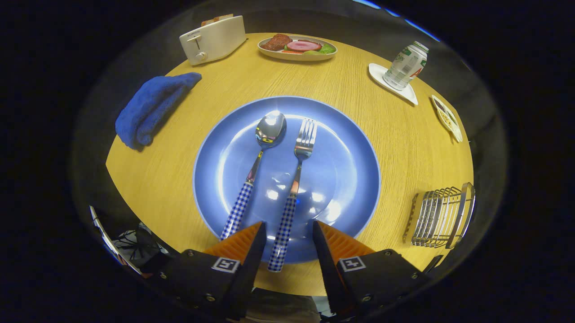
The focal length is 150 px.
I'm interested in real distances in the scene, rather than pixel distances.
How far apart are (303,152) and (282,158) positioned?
26mm

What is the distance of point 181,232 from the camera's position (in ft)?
0.456

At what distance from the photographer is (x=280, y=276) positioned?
0.131 m

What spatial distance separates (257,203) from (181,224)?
0.119m

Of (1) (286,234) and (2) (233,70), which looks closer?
(1) (286,234)

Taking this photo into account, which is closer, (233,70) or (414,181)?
(414,181)

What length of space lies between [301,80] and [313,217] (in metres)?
0.249

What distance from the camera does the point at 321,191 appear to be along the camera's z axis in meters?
0.160

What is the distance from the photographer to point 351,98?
0.212 meters

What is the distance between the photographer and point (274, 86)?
0.210 m

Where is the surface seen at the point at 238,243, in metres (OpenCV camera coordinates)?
(-0.041, 0.069, 0.096)

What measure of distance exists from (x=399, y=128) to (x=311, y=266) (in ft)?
0.921

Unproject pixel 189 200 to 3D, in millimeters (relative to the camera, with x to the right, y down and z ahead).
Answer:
(-130, 49, 153)

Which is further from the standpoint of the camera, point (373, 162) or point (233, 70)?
point (233, 70)

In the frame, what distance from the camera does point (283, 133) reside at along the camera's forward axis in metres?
0.171

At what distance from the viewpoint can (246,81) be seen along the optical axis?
21.3 cm

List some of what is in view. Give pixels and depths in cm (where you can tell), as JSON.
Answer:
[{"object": "fork", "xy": [297, 180], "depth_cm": 15.4}, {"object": "bottle", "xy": [407, 65]}, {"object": "blue plate", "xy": [345, 180], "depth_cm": 16.3}, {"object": "spoon", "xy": [260, 156], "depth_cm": 16.3}, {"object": "small dish", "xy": [447, 117]}, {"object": "white toaster", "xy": [213, 39]}]

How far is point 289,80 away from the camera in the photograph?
0.216 metres
